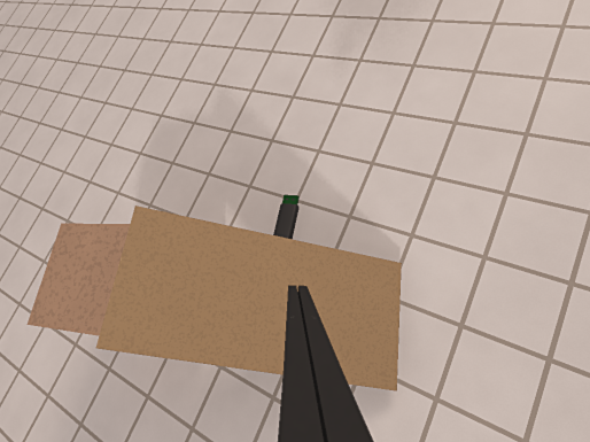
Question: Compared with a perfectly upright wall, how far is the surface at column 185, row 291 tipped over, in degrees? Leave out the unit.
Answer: 54

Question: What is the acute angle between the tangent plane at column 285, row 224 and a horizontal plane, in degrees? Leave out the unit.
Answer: 2

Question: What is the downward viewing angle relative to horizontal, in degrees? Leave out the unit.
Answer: 62

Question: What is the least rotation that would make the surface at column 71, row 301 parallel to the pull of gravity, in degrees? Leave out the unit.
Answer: 90

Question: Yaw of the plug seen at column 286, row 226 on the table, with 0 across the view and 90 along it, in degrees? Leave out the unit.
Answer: 78

